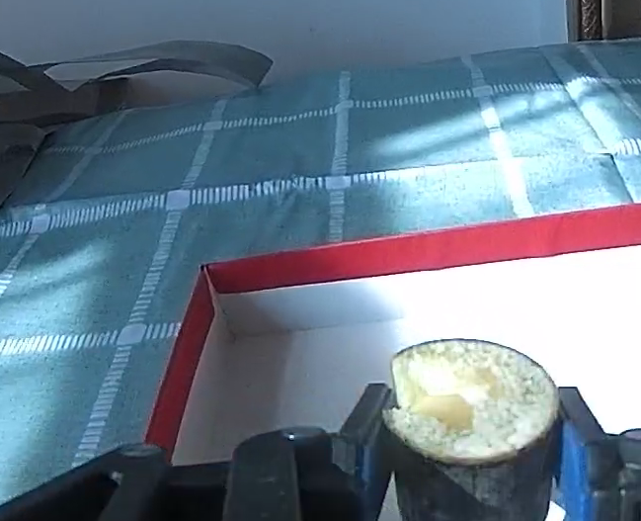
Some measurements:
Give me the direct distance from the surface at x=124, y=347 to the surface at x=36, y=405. 1.8 in
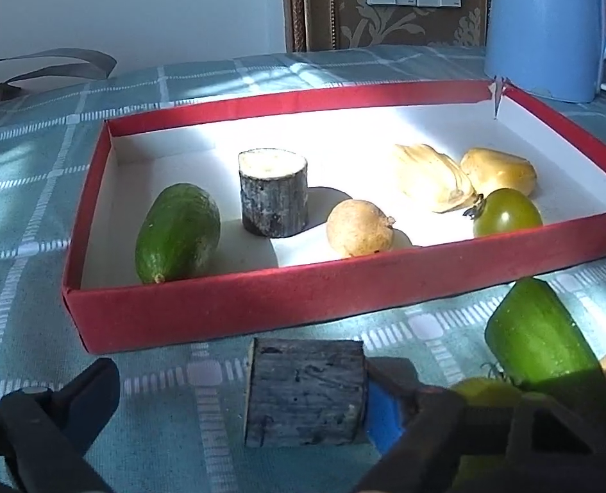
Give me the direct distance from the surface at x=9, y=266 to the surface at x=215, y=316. 5.0 in
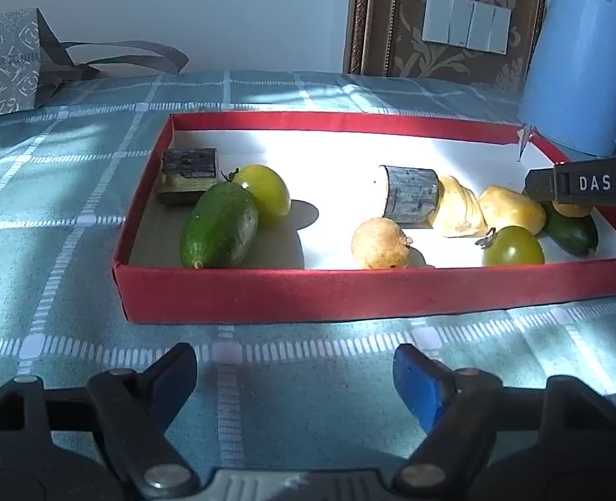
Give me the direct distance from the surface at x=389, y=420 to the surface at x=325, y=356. 1.6 in
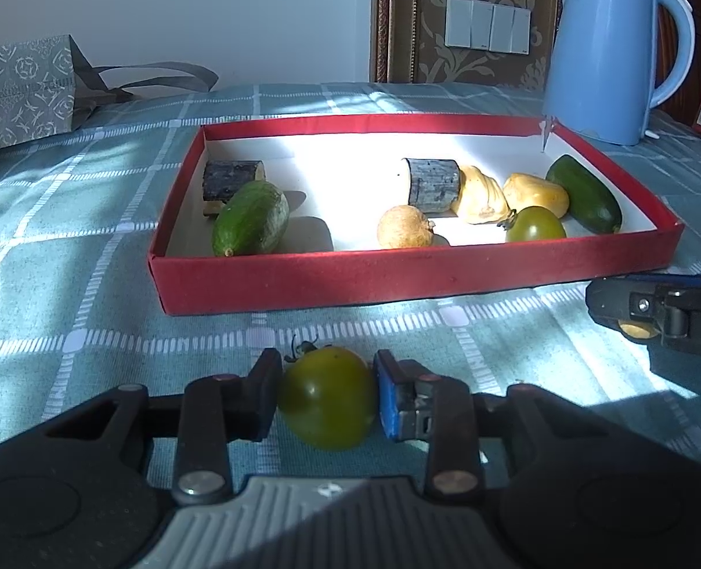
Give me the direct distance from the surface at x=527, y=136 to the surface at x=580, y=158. 2.4 in
